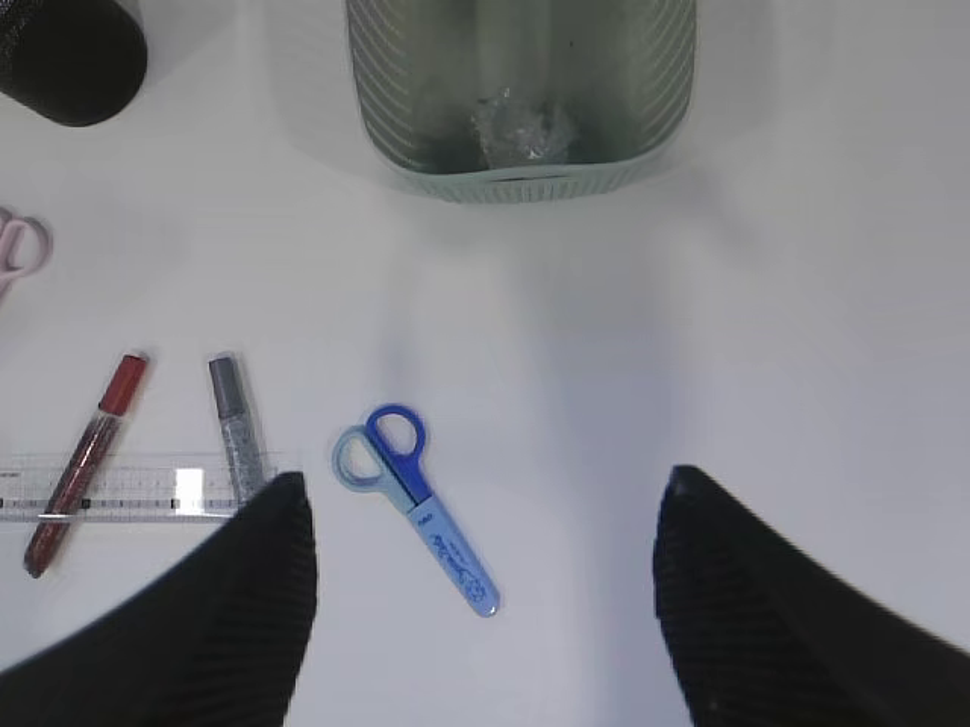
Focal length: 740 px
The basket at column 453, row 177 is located 22.2 cm from the end effector's fingertips.
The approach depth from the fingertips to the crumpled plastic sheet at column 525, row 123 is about 32.2 cm.
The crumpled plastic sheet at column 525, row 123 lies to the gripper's right.
